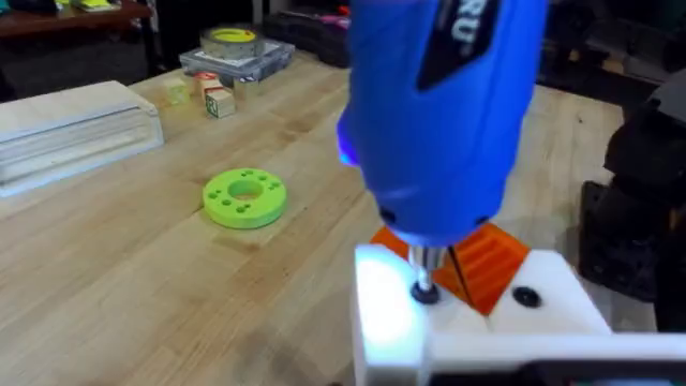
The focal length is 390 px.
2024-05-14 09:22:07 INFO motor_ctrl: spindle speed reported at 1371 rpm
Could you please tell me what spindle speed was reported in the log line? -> The reported spindle speed was 1371 rpm.
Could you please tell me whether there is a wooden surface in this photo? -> Yes, there is.
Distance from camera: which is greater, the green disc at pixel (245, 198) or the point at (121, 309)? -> green disc at pixel (245, 198)
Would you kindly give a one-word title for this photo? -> Workbench
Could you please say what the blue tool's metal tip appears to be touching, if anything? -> It appears to be touching a dark screw on a white part.
